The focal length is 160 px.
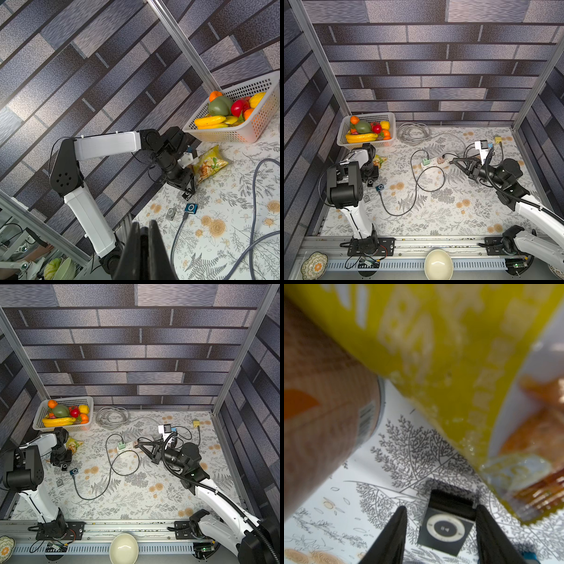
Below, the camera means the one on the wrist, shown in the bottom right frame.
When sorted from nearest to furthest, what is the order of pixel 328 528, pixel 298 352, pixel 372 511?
1. pixel 298 352
2. pixel 372 511
3. pixel 328 528

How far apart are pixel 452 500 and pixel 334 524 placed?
0.112m

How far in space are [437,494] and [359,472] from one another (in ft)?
0.170

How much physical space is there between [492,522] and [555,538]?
0.059 m

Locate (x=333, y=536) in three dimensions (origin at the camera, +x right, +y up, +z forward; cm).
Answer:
(-8.1, -9.5, 15.2)

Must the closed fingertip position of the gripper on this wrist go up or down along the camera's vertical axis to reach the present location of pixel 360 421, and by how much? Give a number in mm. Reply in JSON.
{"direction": "up", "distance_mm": 51}

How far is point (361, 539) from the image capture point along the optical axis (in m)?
0.144

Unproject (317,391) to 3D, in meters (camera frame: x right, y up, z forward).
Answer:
(-0.028, 0.008, 0.045)

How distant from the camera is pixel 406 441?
88 millimetres

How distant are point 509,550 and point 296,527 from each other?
18.7 centimetres

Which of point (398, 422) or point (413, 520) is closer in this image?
point (398, 422)

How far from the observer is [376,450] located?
9.5 centimetres

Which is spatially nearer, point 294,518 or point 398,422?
point 398,422

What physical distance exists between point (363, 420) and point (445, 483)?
5.8 cm

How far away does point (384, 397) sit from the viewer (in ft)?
0.260

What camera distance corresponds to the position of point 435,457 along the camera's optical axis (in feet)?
0.287

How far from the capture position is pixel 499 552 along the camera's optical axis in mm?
58

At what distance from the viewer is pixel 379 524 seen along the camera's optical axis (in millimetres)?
128

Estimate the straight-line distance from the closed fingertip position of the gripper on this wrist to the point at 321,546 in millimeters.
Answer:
145

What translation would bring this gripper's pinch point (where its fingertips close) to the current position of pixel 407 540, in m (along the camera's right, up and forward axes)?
(-0.023, -0.038, 0.034)

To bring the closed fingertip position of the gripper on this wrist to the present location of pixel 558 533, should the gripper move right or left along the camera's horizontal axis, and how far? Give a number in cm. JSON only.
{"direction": "right", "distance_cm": 7.4}

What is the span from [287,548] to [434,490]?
7.66 inches

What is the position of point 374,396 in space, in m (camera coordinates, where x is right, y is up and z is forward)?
(-0.021, 0.011, 0.071)

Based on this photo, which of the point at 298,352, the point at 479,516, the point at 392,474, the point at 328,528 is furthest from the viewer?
the point at 328,528

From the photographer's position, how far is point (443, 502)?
0.092 metres

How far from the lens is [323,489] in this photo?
0.408 feet

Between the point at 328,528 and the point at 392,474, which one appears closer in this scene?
the point at 392,474
